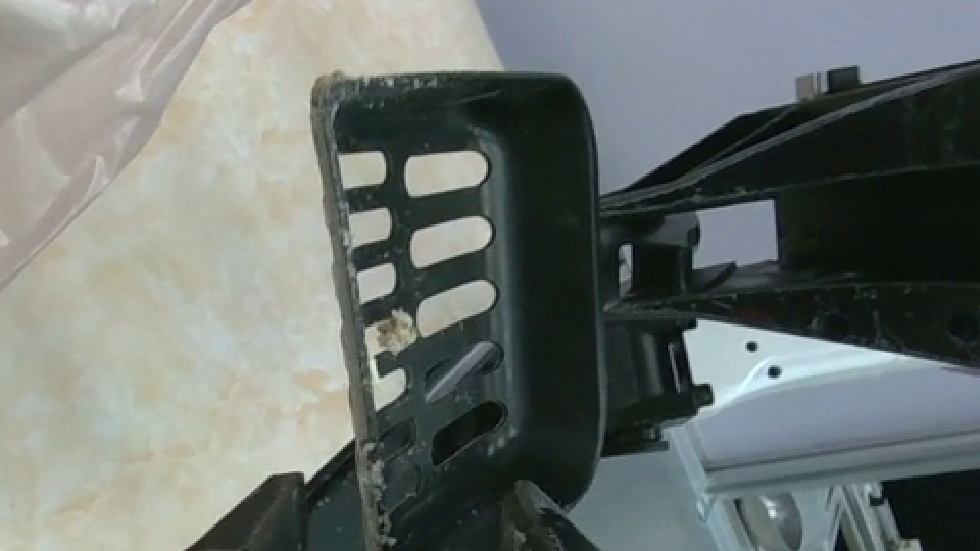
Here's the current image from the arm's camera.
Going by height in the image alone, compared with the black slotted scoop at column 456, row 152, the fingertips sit lower.
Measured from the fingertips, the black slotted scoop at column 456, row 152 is 9 centimetres away.
